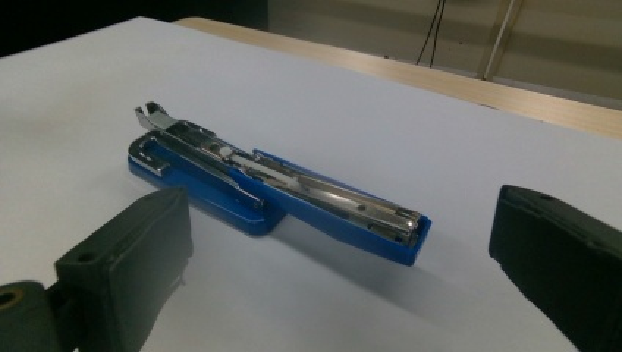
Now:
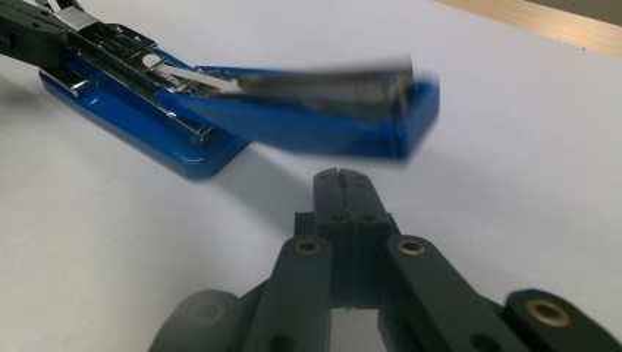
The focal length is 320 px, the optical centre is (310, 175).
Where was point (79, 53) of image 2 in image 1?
[159, 143]
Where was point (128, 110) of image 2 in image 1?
[199, 185]
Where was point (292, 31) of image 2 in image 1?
[314, 117]
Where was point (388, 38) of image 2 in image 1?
[389, 120]
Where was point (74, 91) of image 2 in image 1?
[158, 172]
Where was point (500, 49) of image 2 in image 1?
[478, 124]
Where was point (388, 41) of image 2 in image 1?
[389, 122]
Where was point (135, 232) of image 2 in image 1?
[214, 277]
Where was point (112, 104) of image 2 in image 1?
[186, 181]
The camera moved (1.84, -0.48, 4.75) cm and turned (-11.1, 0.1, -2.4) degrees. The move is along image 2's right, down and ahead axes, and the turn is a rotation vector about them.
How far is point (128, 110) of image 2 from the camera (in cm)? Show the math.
Match in image 1: (199, 185)
Lens distortion: small
Without the rotation = (199, 185) rotated by (11.1, -0.1, 2.4) degrees = (198, 118)
Shift in x = 198 - 128 = 70 px
Pixels from centre = 198 - 310 = -112 px
Depth = (focal length · move right - pixels from centre · move ahead) / shift = (320 · 1.84 - (-112) · 4.75) / 70 = (588.8 - (-532)) / 70 = 1120.8 / 70 = 16.0 cm
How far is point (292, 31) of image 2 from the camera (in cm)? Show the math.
Match in image 1: (314, 117)
Lens distortion: small
Without the rotation = (314, 117) rotated by (11.1, -0.1, 2.4) degrees = (318, 50)
Shift in x = 318 - 292 = 26 px
Pixels from centre = 318 - 310 = 8 px
Depth = (focal length · move right - pixels from centre · move ahead) / shift = (320 · 1.84 - 8 · 4.75) / 26 = (588.8 - 38) / 26 = 550.8 / 26 = 21.2 cm
